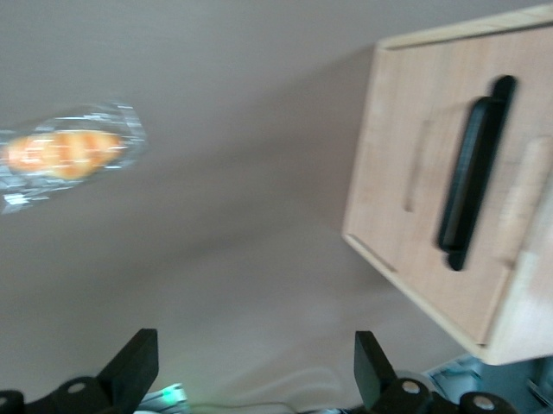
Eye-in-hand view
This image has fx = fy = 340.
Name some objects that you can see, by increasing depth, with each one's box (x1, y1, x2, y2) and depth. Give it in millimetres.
plastic wrapped bread: [0, 103, 146, 213], 402 mm
light wooden cabinet: [344, 5, 553, 363], 426 mm

